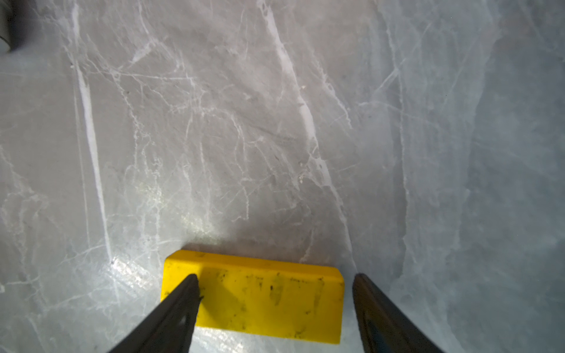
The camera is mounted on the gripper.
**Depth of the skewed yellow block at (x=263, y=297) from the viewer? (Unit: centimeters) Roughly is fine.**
Around 10 cm.

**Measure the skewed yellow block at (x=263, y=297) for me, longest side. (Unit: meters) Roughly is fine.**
Around 0.09 m.

